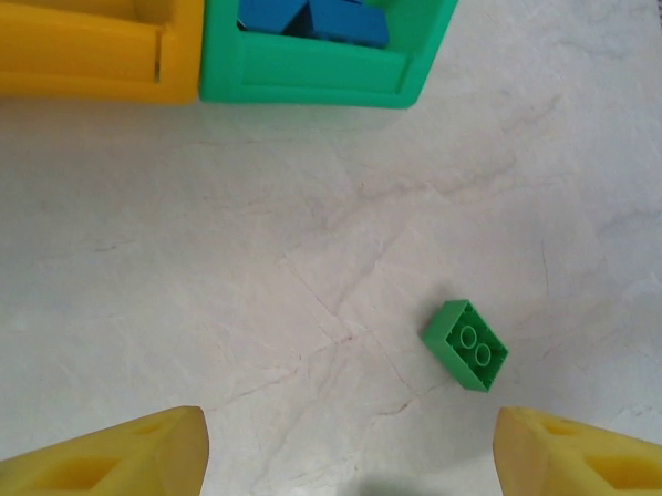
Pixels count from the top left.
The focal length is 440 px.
### Toward the small green studded plastic brick at (x=458, y=337): does the orange bin at (x=134, y=50) go closer to the camera or farther from the camera?
farther

### Seen from the wrist camera, is moving the orange bin at (x=134, y=50) toward the small green studded plastic brick at (x=458, y=337) a move to the right or to the left?
right

